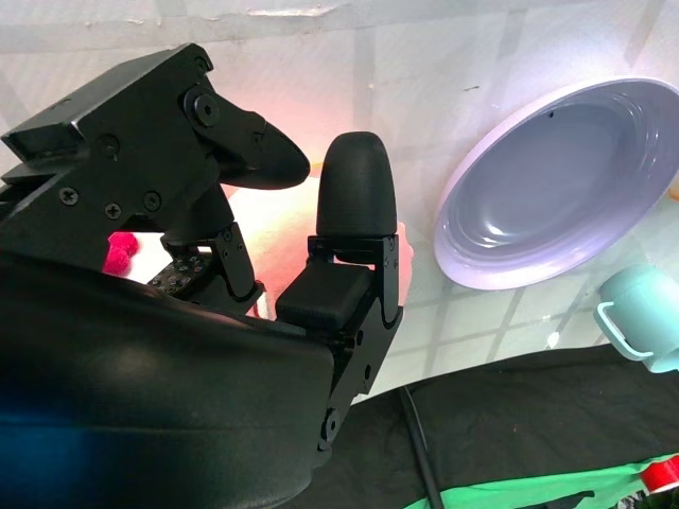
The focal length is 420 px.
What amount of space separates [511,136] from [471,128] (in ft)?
0.099

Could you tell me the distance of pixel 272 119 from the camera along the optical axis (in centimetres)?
23.9

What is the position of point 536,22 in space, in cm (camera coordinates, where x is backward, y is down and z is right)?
(-24.0, -13.7, 11.3)

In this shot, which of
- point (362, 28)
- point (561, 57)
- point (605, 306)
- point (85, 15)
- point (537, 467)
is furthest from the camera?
point (537, 467)

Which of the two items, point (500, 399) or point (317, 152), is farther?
point (500, 399)

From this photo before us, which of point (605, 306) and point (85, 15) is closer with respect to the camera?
point (85, 15)

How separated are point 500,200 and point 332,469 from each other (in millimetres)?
630

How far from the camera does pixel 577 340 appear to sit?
0.556 m

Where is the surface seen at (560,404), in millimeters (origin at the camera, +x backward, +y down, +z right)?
(-840, 298, 442)

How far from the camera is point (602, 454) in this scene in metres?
0.790

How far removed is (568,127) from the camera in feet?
0.965

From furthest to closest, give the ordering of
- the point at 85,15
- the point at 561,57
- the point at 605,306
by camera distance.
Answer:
the point at 605,306
the point at 561,57
the point at 85,15

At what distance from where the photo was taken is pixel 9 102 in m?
0.195

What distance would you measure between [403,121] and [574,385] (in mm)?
828

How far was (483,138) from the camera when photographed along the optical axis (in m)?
0.285

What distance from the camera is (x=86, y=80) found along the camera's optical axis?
0.197 metres

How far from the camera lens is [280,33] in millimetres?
208

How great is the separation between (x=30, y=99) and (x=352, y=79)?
161 mm

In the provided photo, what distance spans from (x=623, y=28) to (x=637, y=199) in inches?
5.26

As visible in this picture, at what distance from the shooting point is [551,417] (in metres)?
0.825

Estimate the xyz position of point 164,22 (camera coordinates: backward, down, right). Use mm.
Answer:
(-190, -108, -82)

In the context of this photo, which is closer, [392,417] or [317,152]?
[317,152]

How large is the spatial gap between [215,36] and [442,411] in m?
0.782
